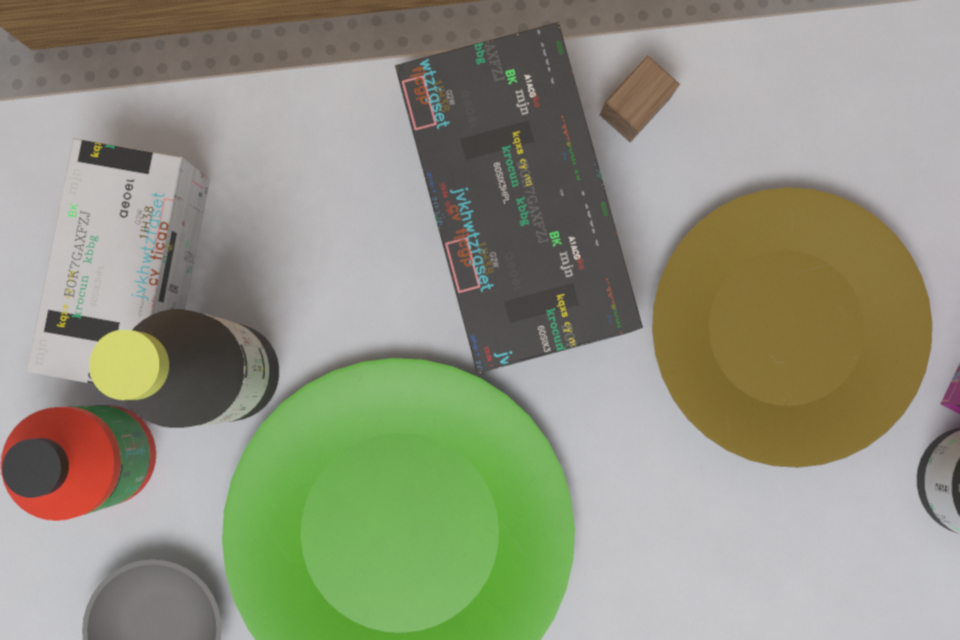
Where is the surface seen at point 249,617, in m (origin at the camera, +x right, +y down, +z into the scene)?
(-0.137, 0.176, 0.743)

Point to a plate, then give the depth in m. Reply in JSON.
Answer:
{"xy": [792, 327], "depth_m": 0.765}

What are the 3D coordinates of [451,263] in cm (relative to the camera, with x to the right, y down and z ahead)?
(-1.6, -3.2, 70.4)

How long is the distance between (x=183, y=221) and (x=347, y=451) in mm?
168

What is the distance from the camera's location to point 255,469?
749 millimetres

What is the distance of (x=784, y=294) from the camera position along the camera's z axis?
766 mm

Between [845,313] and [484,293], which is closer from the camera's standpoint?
[484,293]

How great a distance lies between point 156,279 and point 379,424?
0.16 metres

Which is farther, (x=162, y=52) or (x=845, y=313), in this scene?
(x=162, y=52)

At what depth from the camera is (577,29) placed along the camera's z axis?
56.47 inches

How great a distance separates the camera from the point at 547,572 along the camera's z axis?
2.450 feet

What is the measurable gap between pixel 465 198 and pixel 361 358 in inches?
5.06

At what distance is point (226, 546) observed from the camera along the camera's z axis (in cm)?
74.5

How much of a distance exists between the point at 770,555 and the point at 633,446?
0.11 metres

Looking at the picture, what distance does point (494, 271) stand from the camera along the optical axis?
0.70m

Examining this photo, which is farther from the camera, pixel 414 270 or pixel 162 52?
pixel 162 52

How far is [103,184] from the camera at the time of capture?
0.70 meters

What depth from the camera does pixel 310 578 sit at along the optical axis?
0.76m
